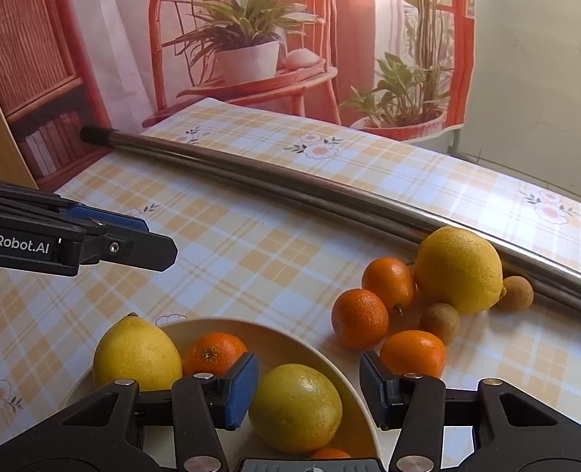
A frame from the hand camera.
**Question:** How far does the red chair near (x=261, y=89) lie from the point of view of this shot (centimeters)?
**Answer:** It's roughly 75.7 centimeters from the lens.

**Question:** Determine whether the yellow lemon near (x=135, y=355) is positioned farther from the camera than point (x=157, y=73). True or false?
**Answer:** false

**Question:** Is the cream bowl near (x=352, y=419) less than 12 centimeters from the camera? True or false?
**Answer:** false

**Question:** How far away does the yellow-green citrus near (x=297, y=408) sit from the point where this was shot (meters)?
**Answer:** Looks like 0.153 meters.

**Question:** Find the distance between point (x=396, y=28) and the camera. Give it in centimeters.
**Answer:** Point (x=396, y=28) sits about 79.1 centimeters away.

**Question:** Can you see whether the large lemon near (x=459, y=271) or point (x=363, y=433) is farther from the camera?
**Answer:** My answer is the large lemon near (x=459, y=271).

